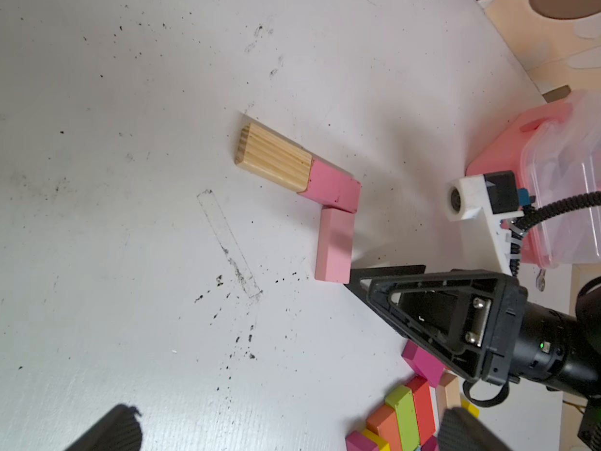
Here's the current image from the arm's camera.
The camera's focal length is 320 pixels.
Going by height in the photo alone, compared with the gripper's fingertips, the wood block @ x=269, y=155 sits higher.
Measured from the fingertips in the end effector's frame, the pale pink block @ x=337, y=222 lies 0.04 metres right, 0.03 metres down and 0.20 metres forward.
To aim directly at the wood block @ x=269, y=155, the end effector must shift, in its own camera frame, up.
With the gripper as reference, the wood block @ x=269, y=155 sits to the left.
